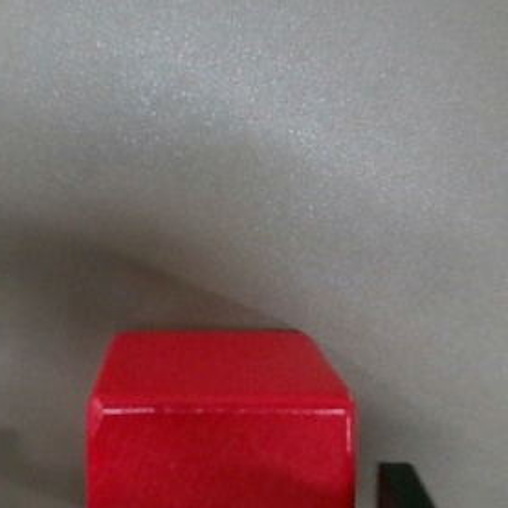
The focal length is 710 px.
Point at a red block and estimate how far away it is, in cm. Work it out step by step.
Position in the image: (220, 431)
Endpoints: (88, 487), (353, 487)
Size in pixels = 353 - 88 = 265 px
True size ~ 4.8 cm
Depth = focal length * true size / size in pixels = 710 * 4.8 / 265 = 12.9 cm
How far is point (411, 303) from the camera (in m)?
0.178
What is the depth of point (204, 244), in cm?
17.3
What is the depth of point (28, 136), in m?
0.168
